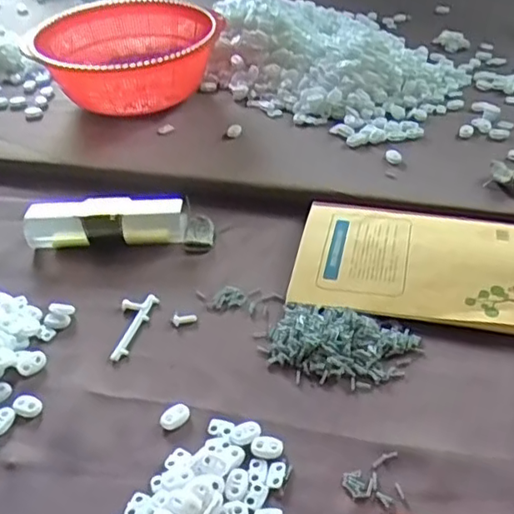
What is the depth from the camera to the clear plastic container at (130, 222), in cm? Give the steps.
Opposite edges: (23, 222), (213, 224)
Physical size across the line of sight: about 18.8 cm
Size in pixels = sqrt((213 - 23)^2 + (224 - 222)^2) = 190 px
Focal length: about 610 px
Distance = focal length * physical size / size in pixels = 610 * 18.8 / 190 = 60.4 cm
